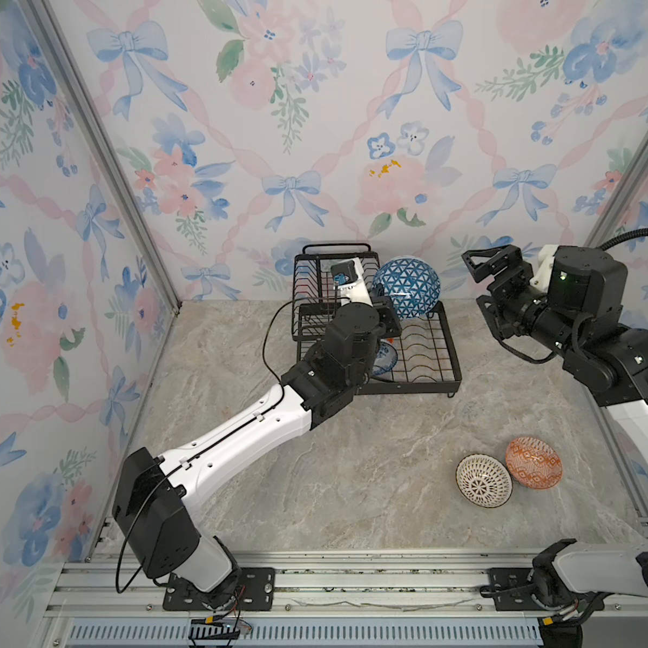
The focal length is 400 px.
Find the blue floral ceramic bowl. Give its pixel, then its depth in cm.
(385, 358), 105.2 cm
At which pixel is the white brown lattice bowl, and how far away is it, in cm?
(481, 479), 87.5 cm
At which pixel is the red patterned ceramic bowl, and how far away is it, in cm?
(535, 463), 90.0 cm
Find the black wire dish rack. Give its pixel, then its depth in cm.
(427, 361), 108.6 cm
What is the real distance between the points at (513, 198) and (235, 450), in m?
0.904
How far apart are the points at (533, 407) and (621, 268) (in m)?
0.661
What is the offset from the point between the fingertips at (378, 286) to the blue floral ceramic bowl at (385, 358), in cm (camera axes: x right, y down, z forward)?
4.8, 13.8, 34.2
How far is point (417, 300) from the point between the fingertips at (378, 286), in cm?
7.4
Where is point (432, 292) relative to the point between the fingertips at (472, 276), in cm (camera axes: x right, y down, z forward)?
-5.0, 1.7, 6.0
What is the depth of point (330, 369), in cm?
56.1
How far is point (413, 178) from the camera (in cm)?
95.9
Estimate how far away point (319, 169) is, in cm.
94.7
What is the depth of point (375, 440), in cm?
95.0
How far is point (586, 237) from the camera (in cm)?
107.9
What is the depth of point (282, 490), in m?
0.877
